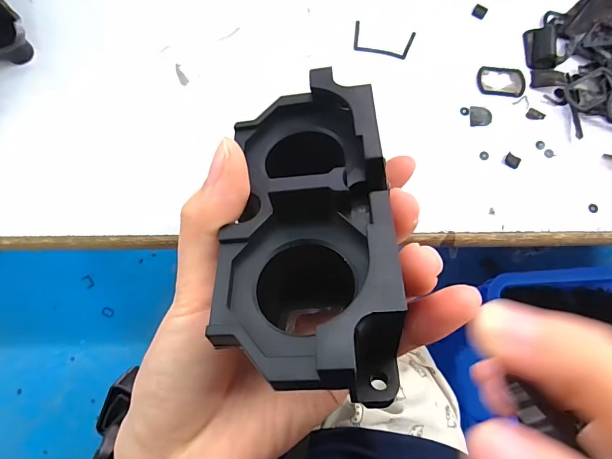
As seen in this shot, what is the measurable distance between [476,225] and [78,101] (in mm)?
212

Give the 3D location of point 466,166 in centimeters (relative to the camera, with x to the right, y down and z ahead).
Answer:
(8.1, -3.2, 19.9)

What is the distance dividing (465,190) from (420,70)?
6.8cm

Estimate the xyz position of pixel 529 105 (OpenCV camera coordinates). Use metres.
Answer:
(0.116, -0.064, 0.205)

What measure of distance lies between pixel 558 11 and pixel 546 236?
4.99 inches

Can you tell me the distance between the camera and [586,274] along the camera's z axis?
1.885 feet

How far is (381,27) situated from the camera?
21.3 cm

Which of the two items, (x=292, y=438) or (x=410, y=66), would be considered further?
(x=410, y=66)

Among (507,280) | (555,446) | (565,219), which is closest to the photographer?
(555,446)

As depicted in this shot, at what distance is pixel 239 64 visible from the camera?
0.207 meters

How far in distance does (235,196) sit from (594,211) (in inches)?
7.10

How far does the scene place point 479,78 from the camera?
0.680 feet

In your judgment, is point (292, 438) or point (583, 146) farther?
point (583, 146)

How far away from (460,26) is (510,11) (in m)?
0.030

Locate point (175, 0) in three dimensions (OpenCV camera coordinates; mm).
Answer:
(-70, -124, 215)

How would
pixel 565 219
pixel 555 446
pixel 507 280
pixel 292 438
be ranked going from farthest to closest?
1. pixel 507 280
2. pixel 565 219
3. pixel 292 438
4. pixel 555 446

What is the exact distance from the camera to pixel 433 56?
210 mm

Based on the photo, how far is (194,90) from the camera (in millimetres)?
203

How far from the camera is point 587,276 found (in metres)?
0.576

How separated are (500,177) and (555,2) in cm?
10.9

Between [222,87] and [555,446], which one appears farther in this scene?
[222,87]

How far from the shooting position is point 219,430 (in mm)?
131

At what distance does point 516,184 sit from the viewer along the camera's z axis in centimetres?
19.7
